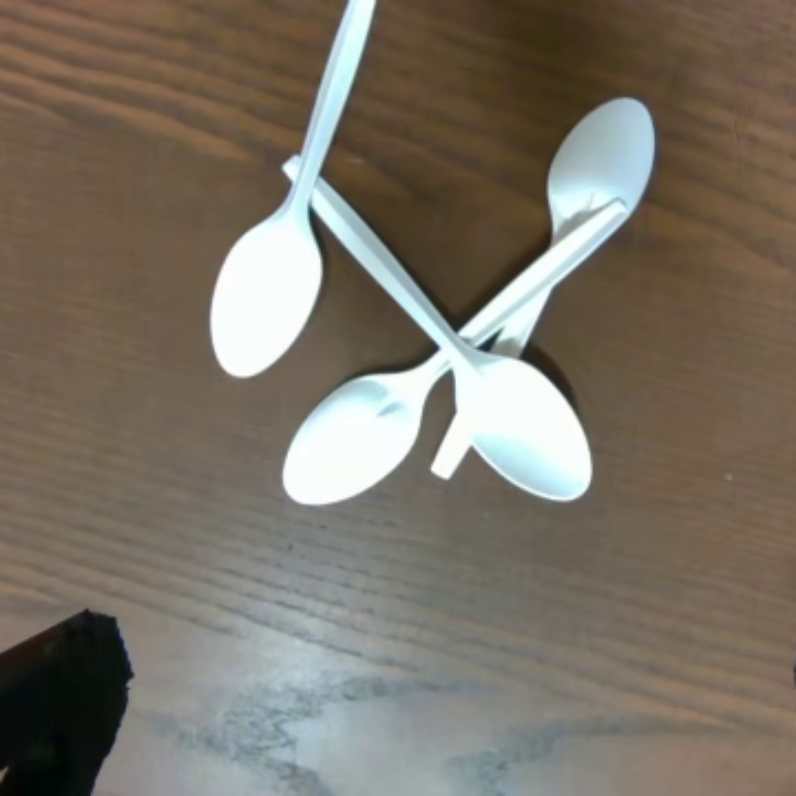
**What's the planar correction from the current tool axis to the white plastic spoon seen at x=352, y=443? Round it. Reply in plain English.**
In the end effector's frame, pointing the fingers straight at the white plastic spoon seen at x=352, y=443 calls for a shift of 4 centimeters left and 6 centimeters down.

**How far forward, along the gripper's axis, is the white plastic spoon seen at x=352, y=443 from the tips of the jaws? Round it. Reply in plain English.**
Depth-wise, along the approach, the white plastic spoon seen at x=352, y=443 lies in front of the fingers by 17 centimeters.

